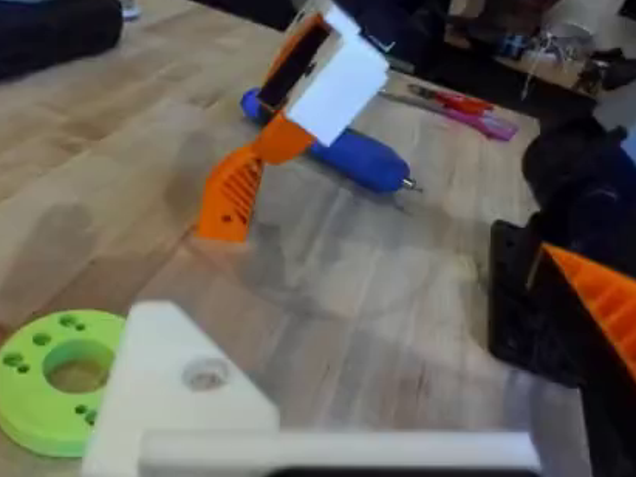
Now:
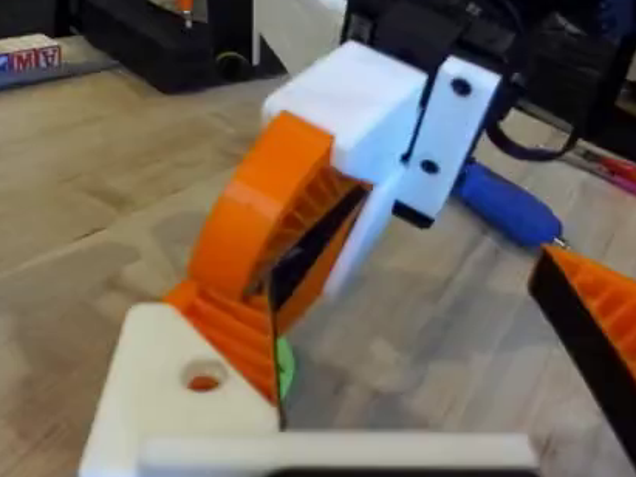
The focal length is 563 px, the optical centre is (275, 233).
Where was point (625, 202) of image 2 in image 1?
[461, 132]
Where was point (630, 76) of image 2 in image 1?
[452, 11]
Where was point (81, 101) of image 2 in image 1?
out of view
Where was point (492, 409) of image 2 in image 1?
[368, 358]
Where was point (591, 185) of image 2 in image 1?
[430, 121]
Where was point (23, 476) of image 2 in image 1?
out of view
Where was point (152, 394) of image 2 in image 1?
on the gripper
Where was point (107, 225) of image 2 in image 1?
out of view
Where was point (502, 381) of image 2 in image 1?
[373, 329]
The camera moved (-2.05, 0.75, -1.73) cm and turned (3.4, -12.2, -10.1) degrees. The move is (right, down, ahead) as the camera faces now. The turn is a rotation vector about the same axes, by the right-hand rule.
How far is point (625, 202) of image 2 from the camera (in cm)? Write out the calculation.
Same point in image 1: (461, 132)
Lens distortion: small
Corrected for the turn = (461, 132) rotated by (-3.4, 12.2, 10.1) degrees = (618, 206)
Parallax in x = 618 - 625 = -7 px, too small to triangulate
Estimated depth ≈ 72.5 cm
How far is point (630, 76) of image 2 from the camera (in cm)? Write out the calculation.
Same point in image 1: (452, 11)
Lens distortion: small
Corrected for the turn = (452, 11) rotated by (-3.4, 12.2, 10.1) degrees = (628, 76)
Parallax in x = 628 - 630 = -2 px, too small to triangulate
Estimated depth ≈ 163.4 cm
